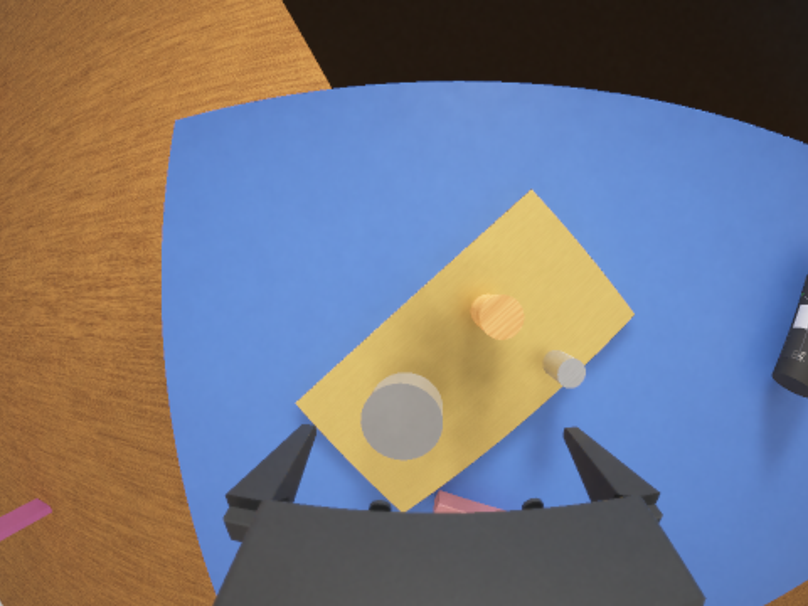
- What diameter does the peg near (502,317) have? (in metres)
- 0.022 m
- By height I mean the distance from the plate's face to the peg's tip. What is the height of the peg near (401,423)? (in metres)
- 0.029 m
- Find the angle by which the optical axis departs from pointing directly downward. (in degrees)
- 6 deg
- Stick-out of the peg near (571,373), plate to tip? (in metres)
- 0.034 m
